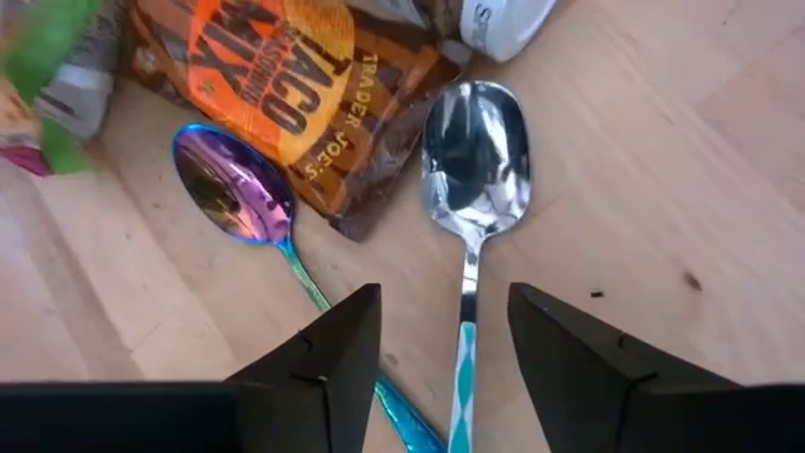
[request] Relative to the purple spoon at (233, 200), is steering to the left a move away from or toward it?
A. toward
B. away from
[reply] A
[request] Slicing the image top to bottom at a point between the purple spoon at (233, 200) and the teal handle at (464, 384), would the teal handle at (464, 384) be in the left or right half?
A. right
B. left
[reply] A
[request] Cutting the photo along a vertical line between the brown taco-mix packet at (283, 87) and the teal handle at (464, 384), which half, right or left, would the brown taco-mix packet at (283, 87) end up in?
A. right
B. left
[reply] B
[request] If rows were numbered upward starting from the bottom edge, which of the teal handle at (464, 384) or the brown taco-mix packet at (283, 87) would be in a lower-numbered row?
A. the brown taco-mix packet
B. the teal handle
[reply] B
